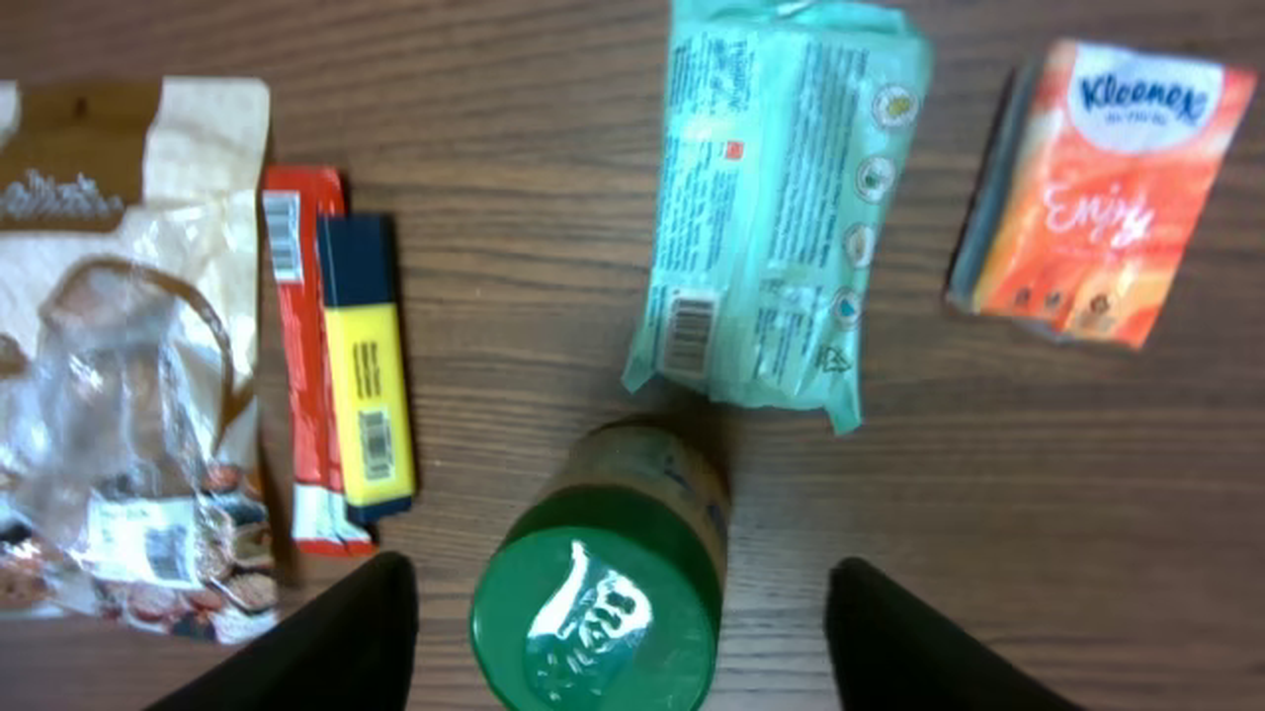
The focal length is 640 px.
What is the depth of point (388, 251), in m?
0.234
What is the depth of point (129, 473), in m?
0.248
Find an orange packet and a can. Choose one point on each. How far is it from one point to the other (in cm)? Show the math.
Orange packet: at (1121, 117), depth: about 16.6 cm
Can: at (595, 611), depth: about 15.8 cm
Offset across the image: about 18.5 cm
Depth offset = 16.6 - 15.8 = 0.8 cm
Straight-line distance = sqrt(offset across the image^2 + depth offset^2) = sqrt(18.5^2 + 0.8^2) = 18.5 cm
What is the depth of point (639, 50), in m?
0.213
